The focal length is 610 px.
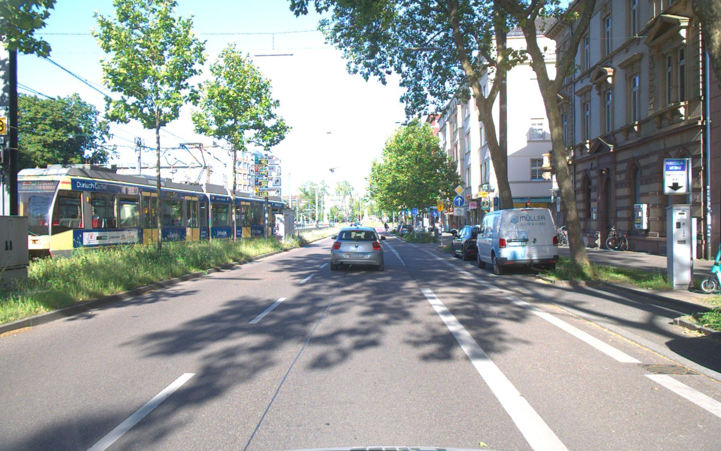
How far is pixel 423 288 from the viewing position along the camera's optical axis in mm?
14479

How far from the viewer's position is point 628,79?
28.8 m

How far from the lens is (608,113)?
105 feet

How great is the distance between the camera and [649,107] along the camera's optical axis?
86.7 ft

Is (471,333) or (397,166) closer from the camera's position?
(471,333)

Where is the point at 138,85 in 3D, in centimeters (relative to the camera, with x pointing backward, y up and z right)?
(-1790, 384, -672)

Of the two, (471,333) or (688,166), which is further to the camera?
(688,166)

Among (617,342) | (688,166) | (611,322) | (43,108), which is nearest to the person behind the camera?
(617,342)

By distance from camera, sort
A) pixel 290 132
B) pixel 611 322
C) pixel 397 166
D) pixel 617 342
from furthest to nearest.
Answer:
1. pixel 397 166
2. pixel 290 132
3. pixel 611 322
4. pixel 617 342

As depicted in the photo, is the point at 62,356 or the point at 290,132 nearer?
the point at 62,356

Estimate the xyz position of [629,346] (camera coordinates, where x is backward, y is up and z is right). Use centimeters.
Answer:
(-779, -152, 339)

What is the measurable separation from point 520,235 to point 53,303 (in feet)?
42.1

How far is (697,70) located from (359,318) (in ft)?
60.9

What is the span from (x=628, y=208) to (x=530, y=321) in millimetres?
21733

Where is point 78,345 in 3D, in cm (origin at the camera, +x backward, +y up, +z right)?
(-758, -147, -360)

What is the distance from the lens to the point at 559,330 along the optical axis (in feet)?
28.9

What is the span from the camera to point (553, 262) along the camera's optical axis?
18700 millimetres

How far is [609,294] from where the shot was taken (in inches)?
503

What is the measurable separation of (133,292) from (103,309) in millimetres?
1822

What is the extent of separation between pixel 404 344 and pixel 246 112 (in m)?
20.8

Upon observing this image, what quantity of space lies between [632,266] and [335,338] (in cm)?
1392

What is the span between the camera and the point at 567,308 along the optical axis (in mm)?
11259

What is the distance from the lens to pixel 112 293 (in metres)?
11.8
